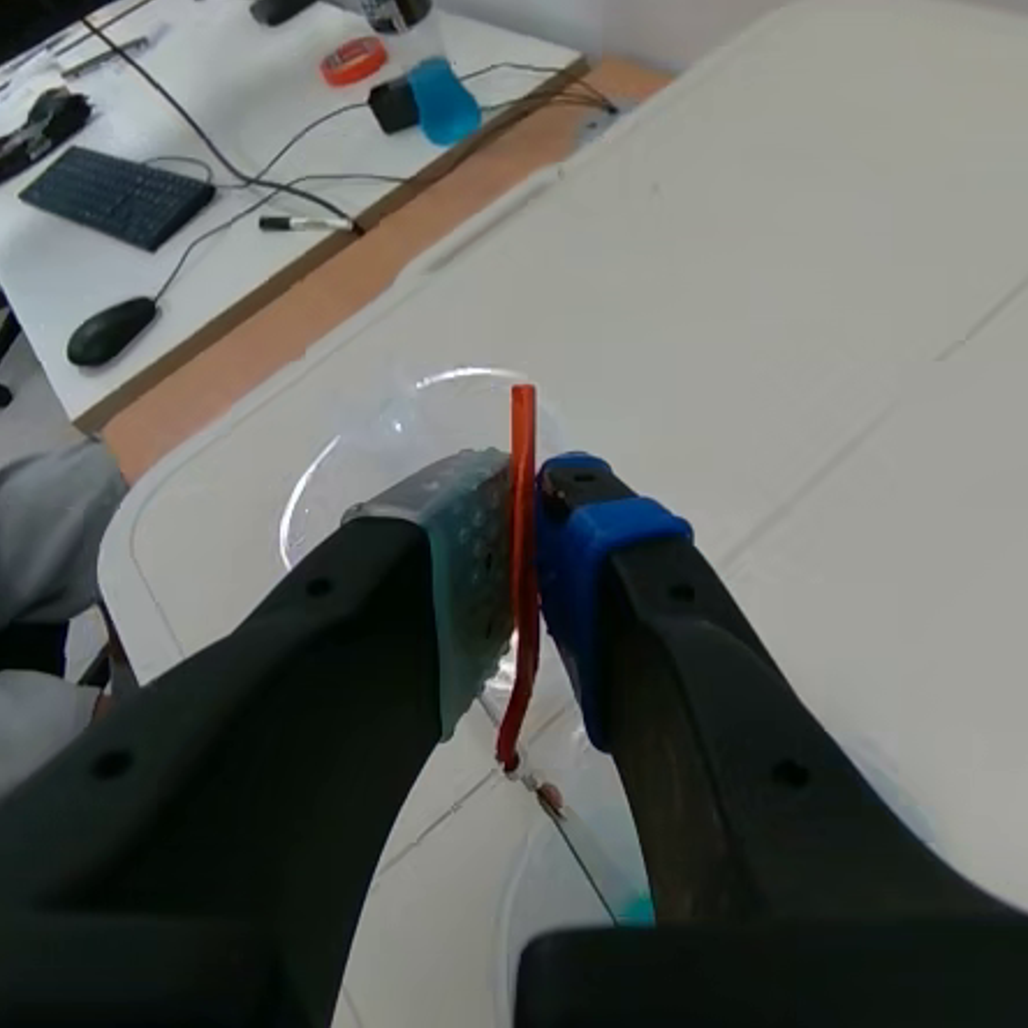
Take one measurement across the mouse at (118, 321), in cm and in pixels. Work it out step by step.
Actual size ≈ 10.2 cm
Opposite edges: (76, 364), (143, 297)
Size in the image = √((143 - 76)² + (364 - 297)²) = 95 px
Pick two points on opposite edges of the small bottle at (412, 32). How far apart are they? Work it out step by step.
Actual size ≈ 6.0 cm
Opposite edges: (387, 45), (437, 20)
Size in the image = √((437 - 387)² + (45 - 20)²) = 56 px
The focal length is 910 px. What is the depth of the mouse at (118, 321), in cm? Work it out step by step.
Distance = focal length × actual size / size in the image = 910 × 10.2 / 95 = 97.7 cm
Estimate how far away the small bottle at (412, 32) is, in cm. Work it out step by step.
Distance = focal length × actual size / size in the image = 910 × 6.0 / 56 = 97.5 cm
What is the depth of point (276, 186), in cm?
103.9
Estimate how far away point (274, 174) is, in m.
1.115
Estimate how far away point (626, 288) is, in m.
0.439
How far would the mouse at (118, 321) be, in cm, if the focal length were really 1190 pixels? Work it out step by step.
Distance = focal length × actual size / size in the image = 1190 × 10.2 / 95 = 127.8 cm
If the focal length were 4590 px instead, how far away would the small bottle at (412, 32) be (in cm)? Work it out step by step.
Distance = focal length × actual size / size in the image = 4590 × 6.0 / 56 = 491.8 cm
